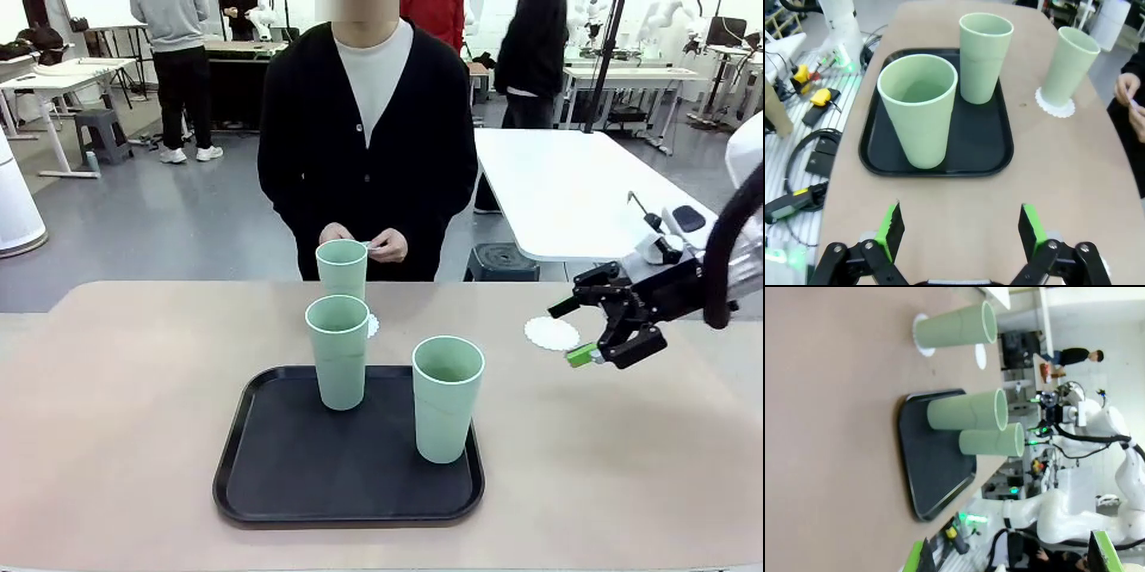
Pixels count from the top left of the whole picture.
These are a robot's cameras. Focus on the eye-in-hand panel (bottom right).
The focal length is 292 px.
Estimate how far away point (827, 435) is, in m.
0.362
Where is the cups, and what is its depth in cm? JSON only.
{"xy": [958, 325], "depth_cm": 54.3}
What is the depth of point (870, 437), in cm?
45.1
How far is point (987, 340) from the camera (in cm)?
55.1
